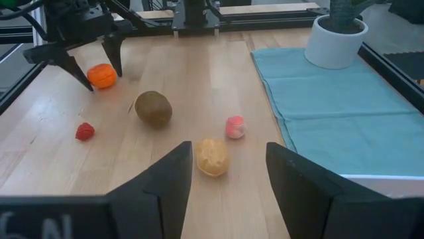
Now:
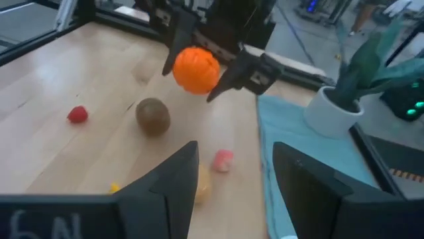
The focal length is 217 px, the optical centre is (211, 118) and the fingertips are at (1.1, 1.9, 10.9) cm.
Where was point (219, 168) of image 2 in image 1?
[233, 136]
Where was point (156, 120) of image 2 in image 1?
[157, 112]
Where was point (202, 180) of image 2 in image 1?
[218, 152]
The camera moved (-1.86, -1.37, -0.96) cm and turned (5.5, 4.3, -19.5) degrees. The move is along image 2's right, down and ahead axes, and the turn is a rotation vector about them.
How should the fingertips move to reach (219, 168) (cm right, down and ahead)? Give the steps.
In image 1: (233, 136)
Lens distortion: small
Without the rotation = (233, 136) rotated by (-5.5, -4.3, 19.5) degrees = (206, 160)
Disparity in x = 206 - 219 = -13 px
Pixels from centre = 206 - 211 = -5 px
Depth = (focal length · move right - pixels from centre · move ahead) / disparity = (217 · (-1.86) - (-5) · (-0.96)) / (-13) = (-403.62 - 4.8) / (-13) = -408.42 / (-13) = 31.4 cm
Right of the camera = (x - centre x) · depth / focal length = (219 - 211) · 31.4 / 217 = 1.2 cm
Down from the camera = (y - centre y) · depth / focal length = (168 - 118) · 31.4 / 217 = 7.2 cm
Offset = (right, down, depth) - fingertips = (1.2, 7.2, 31.4) - (1.1, 1.9, 10.9) = (0.1, 5.3, 20.5) cm
If I closed now, would that point be between the fingertips? no
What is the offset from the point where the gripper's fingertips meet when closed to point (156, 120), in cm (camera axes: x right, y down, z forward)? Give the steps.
In image 1: (157, 112)
Lens distortion: small
Without the rotation = (157, 112) rotated by (-5.5, -4.3, 19.5) degrees = (141, 112)
Disparity in x = 141 - 156 = -15 px
Pixels from centre = 141 - 211 = -70 px
Depth = (focal length · move right - pixels from centre · move ahead) / disparity = (217 · (-1.86) - (-70) · (-0.96)) / (-15) = (-403.62 - 67.2) / (-15) = -470.82 / (-15) = 31.4 cm
Right of the camera = (x - centre x) · depth / focal length = (156 - 211) · 31.4 / 217 = -8.0 cm
Down from the camera = (y - centre y) · depth / focal length = (120 - 118) · 31.4 / 217 = 0.3 cm
Offset = (right, down, depth) - fingertips = (-8.0, 0.3, 31.4) - (1.1, 1.9, 10.9) = (-9.1, -1.6, 20.5) cm
If I closed now, would that point be between the fingertips? no
